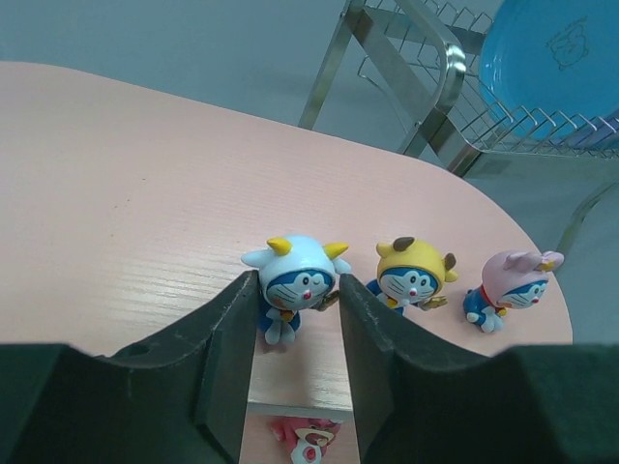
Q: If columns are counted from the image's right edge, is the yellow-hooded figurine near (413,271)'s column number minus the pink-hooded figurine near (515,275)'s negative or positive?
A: positive
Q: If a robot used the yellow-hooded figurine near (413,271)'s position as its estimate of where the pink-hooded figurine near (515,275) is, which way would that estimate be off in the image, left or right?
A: left
